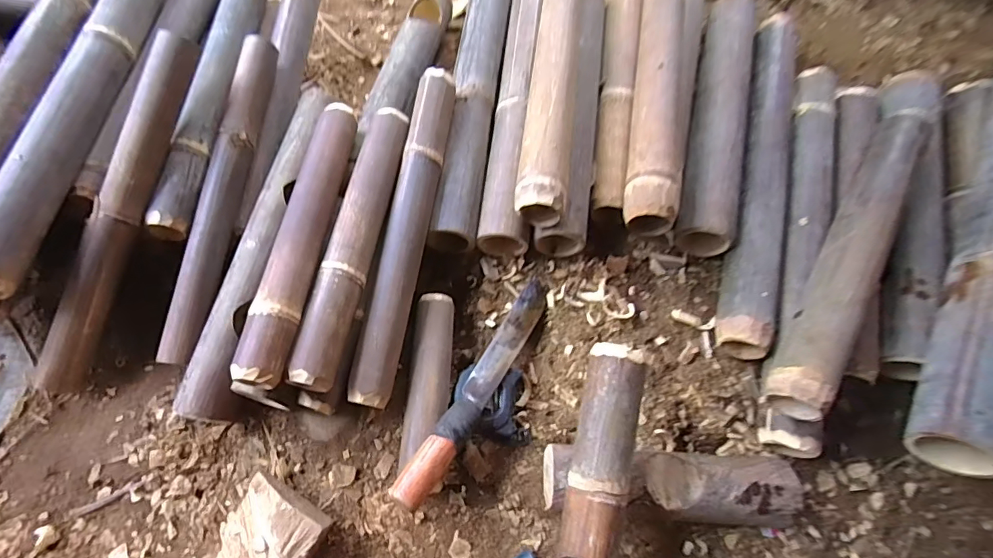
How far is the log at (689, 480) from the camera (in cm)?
54.6
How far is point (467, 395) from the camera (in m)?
0.577
